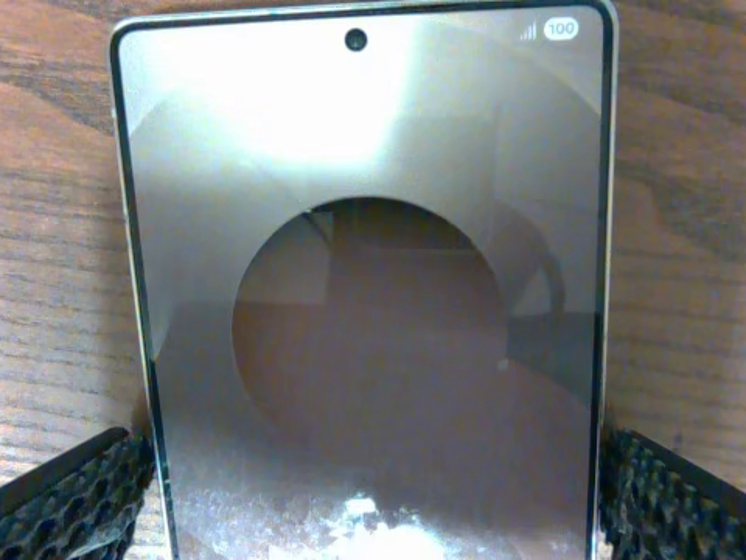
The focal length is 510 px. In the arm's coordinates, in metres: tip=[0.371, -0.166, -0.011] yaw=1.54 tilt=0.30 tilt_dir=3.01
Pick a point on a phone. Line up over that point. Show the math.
Phone: pixel (366, 142)
Going straight down, the gripper lands at: (370, 459)
Gap right in the image ≈ -0.002 m
Gap up in the image ≈ 0.057 m
Image right, in the arm's axes = (cos(yaw), sin(yaw)) = (cos(1.54), sin(1.54)) = (0.031, 1.000)
Image up, in the arm's axes = (-sin(yaw), cos(yaw)) = (-1.000, 0.031)
Move = gap right × image right + gap up × image up = -0.002 × (0.031, 1.000) + 0.057 × (-1.000, 0.031) = (-0.057, 0.000) m
Target = tip + move = (0.371, -0.166) + (-0.057, 0.000) = (0.314, -0.166) m
Distance to move = √((-0.057)² + 0.000²) = 0.057 m
Lined up before the move (within 0.02 m)? 0.057 ≥ 0.02, so no
